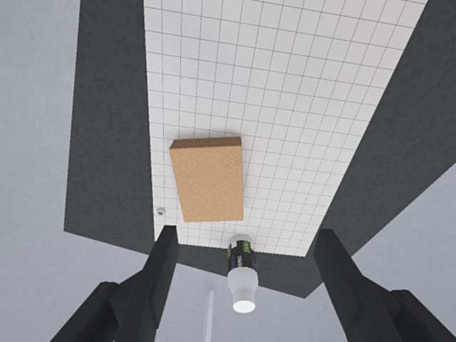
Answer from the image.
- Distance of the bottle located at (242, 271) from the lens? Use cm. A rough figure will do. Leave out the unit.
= 32
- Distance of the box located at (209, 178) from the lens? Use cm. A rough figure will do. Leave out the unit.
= 29
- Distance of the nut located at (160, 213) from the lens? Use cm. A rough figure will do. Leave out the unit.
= 36
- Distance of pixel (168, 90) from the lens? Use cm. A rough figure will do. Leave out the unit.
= 27
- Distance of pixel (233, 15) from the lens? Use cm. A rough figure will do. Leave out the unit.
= 23
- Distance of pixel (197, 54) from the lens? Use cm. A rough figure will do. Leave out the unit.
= 25
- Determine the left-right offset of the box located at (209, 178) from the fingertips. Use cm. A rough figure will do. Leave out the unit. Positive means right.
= -4
